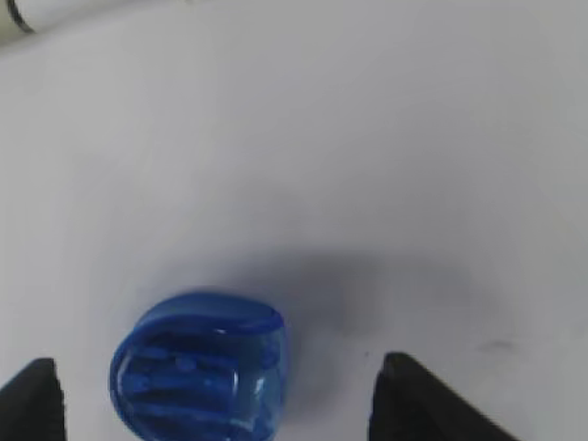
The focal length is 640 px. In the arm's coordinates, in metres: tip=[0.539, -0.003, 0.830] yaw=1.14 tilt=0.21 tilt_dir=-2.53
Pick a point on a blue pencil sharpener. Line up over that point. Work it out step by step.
Blue pencil sharpener: pixel (202, 380)
Where the gripper would land: (231, 318)
Error right in the image ≈ -0.006 m
Error up in the image ≈ -0.015 m
Image right, in the arm's axes = (cos(yaw), sin(yaw)) = (cos(1.14), sin(1.14)) = (0.418, 0.909)
Image up, in the arm's axes = (-sin(yaw), cos(yaw)) = (-0.909, 0.418)
Move = error right · image right + error up · image up = -0.006 · (0.418, 0.909) + (-0.015) · (-0.909, 0.418) = (0.011, -0.012) m
New position = tip + move = (0.539, -0.003) + (0.011, -0.012) = (0.550, -0.015) m
Length of the move = √(0.011² + (-0.012)²) = 0.016 m
Lined up to begin with (within 0.02 m)? 0.016 < 0.02, so yes
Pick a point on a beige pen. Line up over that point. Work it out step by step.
Beige pen: pixel (21, 9)
Where the gripper would land: (231, 318)
Error right in the image ≈ -0.050 m
Error up in the image ≈ 0.066 m
Image right, in the arm's axes = (cos(yaw), sin(yaw)) = (cos(1.14), sin(1.14)) = (0.418, 0.909)
Image up, in the arm's axes = (-sin(yaw), cos(yaw)) = (-0.909, 0.418)
Move = error right · image right + error up · image up = -0.050 · (0.418, 0.909) + 0.066 · (-0.909, 0.418) = (-0.081, -0.018) m
New position = tip + move = (0.539, -0.003) + (-0.081, -0.018) = (0.458, -0.021) m
Length of the move = √((-0.081)² + (-0.018)²) = 0.083 m
Lined up to begin with (within 0.02 m)? 0.083 ≥ 0.02, so no
